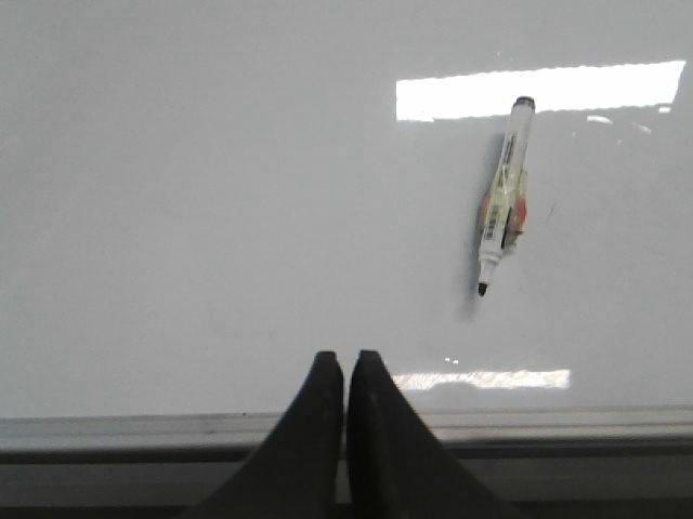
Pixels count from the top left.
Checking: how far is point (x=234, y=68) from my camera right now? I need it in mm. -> Maybe 400 mm.
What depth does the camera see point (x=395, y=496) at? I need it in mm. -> That's 66 mm.
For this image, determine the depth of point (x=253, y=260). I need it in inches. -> 13.9 in from the camera.
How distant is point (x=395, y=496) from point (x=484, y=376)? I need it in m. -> Around 0.282 m, point to point.
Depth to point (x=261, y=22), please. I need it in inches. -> It's about 16.2 in away.
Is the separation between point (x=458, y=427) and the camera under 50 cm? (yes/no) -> yes
